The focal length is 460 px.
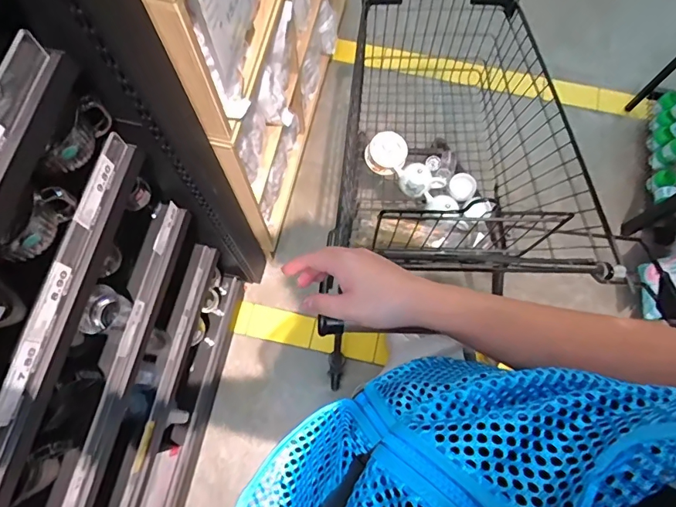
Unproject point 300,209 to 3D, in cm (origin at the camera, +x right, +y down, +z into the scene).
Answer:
(-12.4, -14.5, 152.9)

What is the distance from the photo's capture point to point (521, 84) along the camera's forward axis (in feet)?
3.11

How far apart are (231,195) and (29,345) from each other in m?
0.57

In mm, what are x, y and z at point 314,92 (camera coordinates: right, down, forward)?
(-79, -545, 1552)

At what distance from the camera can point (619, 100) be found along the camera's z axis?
168.3 cm

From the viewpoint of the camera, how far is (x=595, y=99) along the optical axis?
62.83 inches

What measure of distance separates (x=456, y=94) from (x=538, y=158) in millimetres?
357

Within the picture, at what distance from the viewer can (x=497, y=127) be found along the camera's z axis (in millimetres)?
1080

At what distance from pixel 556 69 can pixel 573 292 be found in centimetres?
115.7

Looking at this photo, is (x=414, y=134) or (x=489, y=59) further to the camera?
(x=414, y=134)

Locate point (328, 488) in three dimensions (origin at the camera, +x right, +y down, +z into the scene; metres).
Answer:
(-0.006, 0.160, 0.314)

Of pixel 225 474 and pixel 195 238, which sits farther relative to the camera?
pixel 225 474

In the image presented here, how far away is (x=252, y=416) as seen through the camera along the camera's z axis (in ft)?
4.58

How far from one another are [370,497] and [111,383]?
612mm

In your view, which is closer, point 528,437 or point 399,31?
point 528,437

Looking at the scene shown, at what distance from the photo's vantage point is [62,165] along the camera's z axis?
0.55 m

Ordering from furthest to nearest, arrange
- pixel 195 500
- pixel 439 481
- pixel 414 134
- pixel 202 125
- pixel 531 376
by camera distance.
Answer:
pixel 195 500 → pixel 414 134 → pixel 202 125 → pixel 531 376 → pixel 439 481

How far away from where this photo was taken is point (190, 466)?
127.2cm

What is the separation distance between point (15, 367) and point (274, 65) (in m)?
0.78

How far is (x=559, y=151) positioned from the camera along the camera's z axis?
81.1 cm

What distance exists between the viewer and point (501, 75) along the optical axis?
1036 millimetres

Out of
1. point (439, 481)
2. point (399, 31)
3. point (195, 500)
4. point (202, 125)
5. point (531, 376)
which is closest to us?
point (439, 481)

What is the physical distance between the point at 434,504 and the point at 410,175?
896 mm
